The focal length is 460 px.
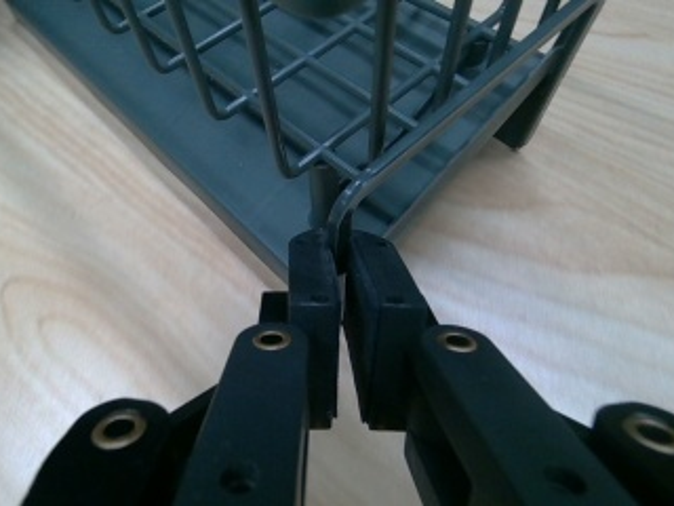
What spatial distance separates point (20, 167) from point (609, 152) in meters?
0.216

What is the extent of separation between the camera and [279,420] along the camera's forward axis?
0.054 meters

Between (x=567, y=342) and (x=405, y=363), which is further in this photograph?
(x=567, y=342)

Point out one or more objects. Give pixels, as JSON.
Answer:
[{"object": "basket", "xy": [308, 95]}]

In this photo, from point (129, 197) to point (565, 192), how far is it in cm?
14.9

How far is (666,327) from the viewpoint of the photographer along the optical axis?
133 mm

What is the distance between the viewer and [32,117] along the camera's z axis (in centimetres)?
18.2

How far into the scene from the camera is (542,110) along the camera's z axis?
0.141 m

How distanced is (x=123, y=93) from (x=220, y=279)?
3.17 inches

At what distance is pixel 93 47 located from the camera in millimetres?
172

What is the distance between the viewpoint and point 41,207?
0.159 m

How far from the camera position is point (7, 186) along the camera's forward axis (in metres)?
0.164

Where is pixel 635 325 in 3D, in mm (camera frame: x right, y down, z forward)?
(82, 20, 133)

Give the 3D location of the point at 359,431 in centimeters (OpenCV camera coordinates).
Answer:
(0.5, 4.6, 12.0)

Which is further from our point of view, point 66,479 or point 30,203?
point 30,203

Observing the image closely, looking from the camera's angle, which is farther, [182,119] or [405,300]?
[182,119]

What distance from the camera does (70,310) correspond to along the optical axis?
13.9 centimetres

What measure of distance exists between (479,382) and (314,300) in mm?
28
